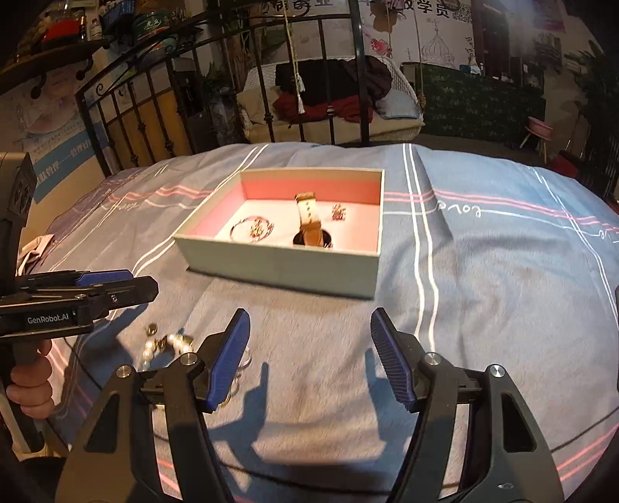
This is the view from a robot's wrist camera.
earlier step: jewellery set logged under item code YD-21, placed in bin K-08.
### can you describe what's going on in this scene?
an open box with a pink inside sits on a blue-grey bed cover, holding a watch and some small jewellery, with more jewellery lying on the cover near the grippers. two dark gripper jaws with blue pads reach in from the bottom, and another hand-held gripper is on the left. behind the bed there's a black metal railing, a seat with dark clothes on it and a wall with posters.

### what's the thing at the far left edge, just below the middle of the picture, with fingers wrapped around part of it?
a hand-held gripper

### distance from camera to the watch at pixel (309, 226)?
Approx. 20.2 centimeters.

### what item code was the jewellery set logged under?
it was logged under item code YD-21.

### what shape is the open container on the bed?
it's rectangular, with low straight sides.

